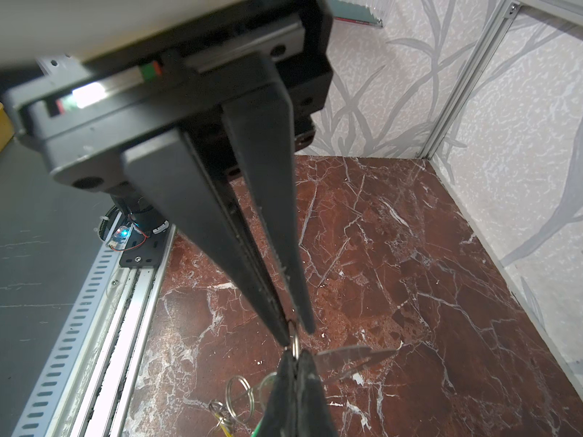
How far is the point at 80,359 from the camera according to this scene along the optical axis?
371 mm

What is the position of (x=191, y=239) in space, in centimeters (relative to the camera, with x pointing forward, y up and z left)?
(7.6, -0.6, 3.1)

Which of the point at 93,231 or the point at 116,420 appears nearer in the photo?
the point at 116,420

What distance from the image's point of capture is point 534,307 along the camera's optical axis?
502mm

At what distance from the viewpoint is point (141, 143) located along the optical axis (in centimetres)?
7.0

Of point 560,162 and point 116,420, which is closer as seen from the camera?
point 116,420

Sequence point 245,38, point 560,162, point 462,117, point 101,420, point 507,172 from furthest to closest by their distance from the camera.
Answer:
point 462,117 → point 507,172 → point 560,162 → point 101,420 → point 245,38

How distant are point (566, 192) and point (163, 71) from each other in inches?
26.62

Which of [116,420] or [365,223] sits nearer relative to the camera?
[116,420]

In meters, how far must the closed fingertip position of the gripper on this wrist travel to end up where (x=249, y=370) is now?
0.34

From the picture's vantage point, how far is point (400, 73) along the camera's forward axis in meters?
0.65

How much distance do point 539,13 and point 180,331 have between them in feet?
2.95

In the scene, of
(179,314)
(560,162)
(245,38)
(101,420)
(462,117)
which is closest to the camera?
(245,38)

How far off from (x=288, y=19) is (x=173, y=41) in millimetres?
36

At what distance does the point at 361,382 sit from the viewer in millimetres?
385

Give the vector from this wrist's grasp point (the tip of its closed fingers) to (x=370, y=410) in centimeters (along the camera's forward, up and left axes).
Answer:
(27.0, -21.8, -11.9)

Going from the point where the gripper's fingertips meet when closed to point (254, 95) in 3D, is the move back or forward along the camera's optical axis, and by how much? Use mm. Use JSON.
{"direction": "back", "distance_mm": 21}

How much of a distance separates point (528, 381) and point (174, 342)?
1.946 ft

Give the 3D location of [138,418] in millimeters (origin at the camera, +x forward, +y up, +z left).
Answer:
(336, -257, 209)

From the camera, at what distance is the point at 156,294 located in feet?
1.46

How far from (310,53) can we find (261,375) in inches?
16.08

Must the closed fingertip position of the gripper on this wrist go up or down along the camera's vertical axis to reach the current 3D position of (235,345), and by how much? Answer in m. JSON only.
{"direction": "down", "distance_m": 0.144}

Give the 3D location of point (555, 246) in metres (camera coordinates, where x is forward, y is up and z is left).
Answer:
(0.473, -0.051, -0.513)

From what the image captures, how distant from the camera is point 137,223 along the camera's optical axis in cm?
47.0

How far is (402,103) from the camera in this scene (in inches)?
28.04

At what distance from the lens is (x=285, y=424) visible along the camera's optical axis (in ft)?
0.20

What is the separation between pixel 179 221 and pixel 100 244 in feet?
1.79
